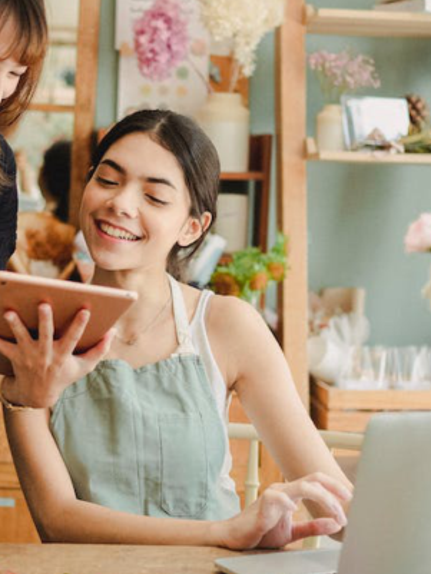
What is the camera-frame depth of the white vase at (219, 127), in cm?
310.4
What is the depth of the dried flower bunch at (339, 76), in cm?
313.5
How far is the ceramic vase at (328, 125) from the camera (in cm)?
305.1
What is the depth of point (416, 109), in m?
3.098
